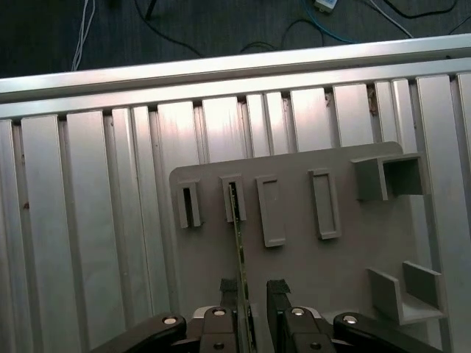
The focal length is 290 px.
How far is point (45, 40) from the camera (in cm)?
108.1
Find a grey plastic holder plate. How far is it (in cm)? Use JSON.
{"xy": [299, 198], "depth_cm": 25.1}
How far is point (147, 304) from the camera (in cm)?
25.0
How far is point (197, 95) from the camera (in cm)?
25.9
